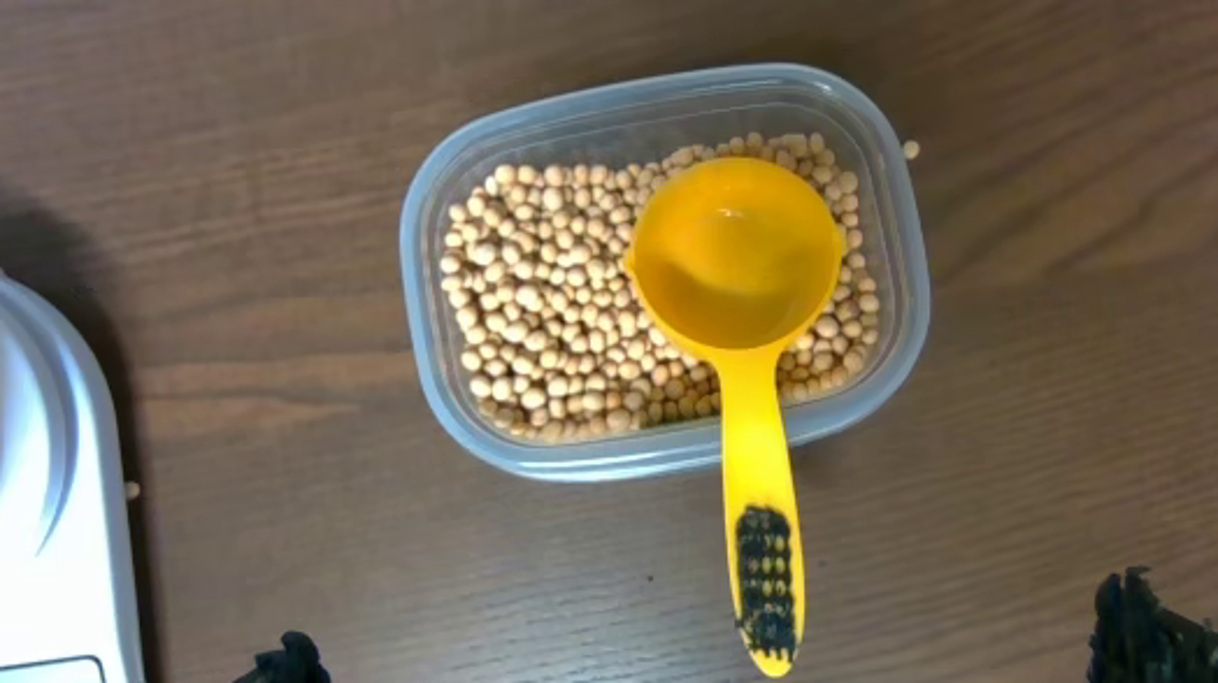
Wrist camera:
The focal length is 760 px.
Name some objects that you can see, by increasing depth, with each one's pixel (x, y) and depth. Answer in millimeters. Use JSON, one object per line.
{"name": "clear plastic container", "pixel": [649, 119], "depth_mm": 244}
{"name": "yellow plastic scoop", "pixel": [733, 259], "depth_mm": 249}

